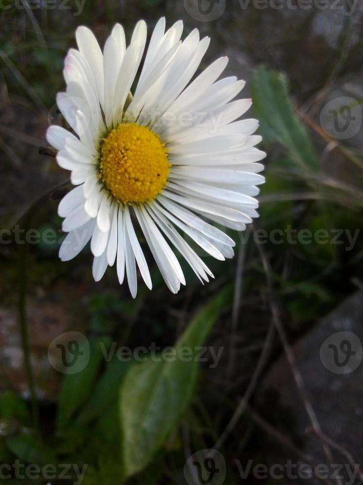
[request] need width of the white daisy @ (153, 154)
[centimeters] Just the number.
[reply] 3
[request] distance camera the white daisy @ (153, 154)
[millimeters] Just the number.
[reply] 63
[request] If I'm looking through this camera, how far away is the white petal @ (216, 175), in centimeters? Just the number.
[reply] 6
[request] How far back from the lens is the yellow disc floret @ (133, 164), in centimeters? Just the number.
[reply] 6
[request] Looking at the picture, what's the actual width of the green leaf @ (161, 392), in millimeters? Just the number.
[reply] 8
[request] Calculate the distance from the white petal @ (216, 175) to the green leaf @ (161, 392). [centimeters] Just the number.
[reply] 3
